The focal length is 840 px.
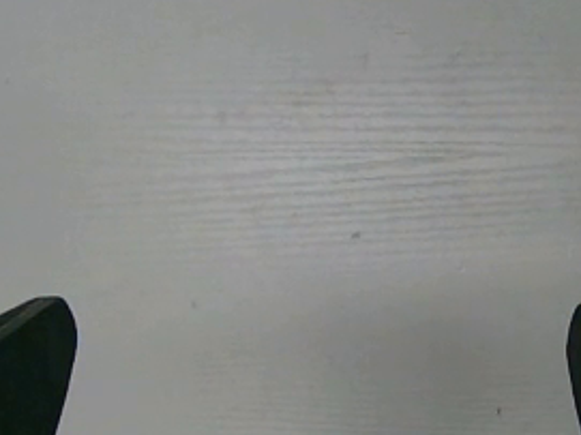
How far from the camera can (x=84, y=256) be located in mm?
367

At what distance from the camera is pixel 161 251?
0.361 m

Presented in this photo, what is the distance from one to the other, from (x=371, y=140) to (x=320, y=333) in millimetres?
83

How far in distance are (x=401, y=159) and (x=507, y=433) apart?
12.0 centimetres

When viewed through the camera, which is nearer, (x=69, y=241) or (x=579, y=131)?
(x=579, y=131)

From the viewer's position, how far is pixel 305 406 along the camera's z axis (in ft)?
1.148

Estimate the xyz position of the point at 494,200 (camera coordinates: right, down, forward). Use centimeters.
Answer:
(8.4, -0.7, 33.9)

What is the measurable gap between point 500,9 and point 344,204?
10.3 centimetres

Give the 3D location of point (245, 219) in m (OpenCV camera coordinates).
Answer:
(-0.018, 0.001, 0.356)

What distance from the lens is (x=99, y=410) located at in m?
0.365

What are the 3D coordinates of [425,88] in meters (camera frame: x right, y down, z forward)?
(0.056, -0.053, 0.345)

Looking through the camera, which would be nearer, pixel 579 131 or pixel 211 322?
pixel 579 131

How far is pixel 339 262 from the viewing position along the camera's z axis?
0.349 metres

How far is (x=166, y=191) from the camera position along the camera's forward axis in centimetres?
36.2

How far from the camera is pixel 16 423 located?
12.8 cm

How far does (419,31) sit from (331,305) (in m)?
0.120

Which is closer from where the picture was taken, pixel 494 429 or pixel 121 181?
pixel 494 429

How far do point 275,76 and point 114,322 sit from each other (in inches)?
4.93

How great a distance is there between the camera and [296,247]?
0.352 metres

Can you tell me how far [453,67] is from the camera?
34.3 centimetres

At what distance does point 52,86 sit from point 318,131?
0.387 feet
